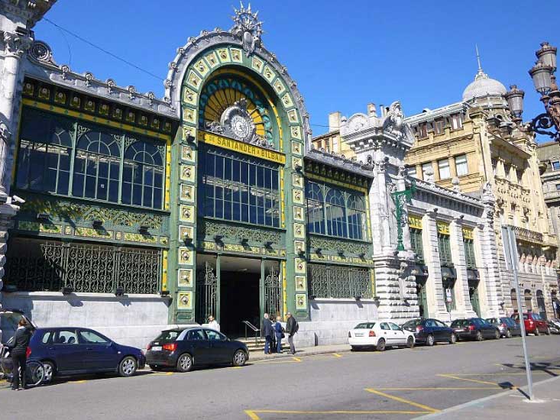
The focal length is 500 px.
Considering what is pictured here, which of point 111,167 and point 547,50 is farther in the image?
point 111,167

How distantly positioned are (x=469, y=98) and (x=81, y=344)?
203 ft

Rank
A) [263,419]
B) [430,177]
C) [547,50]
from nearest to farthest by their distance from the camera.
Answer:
[263,419], [547,50], [430,177]

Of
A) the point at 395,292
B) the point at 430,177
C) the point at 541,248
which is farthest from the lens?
the point at 541,248

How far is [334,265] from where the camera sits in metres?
28.5

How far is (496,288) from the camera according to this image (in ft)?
134

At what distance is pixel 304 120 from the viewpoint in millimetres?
28403

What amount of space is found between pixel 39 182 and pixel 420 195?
26.0 metres

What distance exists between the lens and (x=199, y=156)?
2331cm

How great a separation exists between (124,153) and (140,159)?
2.45ft

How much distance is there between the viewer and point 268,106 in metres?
27.6

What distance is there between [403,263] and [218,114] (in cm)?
1504

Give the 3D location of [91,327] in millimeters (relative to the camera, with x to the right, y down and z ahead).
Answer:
(-6773, 4210, 17941)

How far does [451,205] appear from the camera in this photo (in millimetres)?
39409

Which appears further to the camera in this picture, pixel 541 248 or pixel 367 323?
pixel 541 248

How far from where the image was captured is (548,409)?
8.30 metres

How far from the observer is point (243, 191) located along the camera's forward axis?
2478 cm

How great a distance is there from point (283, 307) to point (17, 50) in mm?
15929

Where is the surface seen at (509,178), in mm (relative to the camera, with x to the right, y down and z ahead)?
(24025, -3315, 51492)

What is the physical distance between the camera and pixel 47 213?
17.7 m

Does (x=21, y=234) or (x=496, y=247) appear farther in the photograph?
(x=496, y=247)

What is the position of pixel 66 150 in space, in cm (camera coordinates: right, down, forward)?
(-805, -224, 1890)

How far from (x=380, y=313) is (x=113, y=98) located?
1940cm
